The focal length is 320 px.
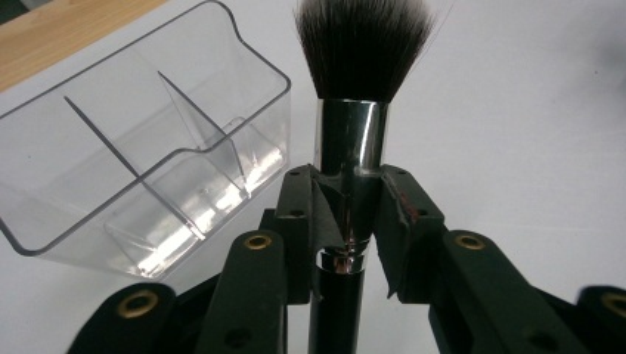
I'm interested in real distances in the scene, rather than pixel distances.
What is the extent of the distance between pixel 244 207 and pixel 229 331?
23.8 centimetres

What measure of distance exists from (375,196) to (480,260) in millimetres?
36

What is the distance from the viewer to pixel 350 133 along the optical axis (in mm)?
92

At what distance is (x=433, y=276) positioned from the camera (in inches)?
2.96

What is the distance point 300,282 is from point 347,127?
4.4cm

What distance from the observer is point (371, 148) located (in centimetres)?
9.4

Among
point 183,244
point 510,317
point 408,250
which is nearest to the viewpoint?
point 510,317

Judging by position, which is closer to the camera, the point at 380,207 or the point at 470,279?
the point at 470,279

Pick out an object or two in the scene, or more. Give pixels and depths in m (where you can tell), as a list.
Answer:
- clear organizer (139, 148)
- brush (353, 139): 0.092 m

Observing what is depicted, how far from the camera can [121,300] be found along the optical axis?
2.31 inches

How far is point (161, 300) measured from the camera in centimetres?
5.8

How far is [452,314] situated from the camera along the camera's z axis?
0.07 metres

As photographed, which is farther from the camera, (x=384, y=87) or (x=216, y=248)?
(x=216, y=248)

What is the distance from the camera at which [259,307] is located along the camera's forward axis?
5.3 cm

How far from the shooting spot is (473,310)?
0.181 ft

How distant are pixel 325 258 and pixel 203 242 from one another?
180 mm

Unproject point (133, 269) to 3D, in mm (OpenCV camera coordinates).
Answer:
(-122, 63, 216)

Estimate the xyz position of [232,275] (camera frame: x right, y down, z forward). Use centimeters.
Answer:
(-1.5, 1.8, 6.0)
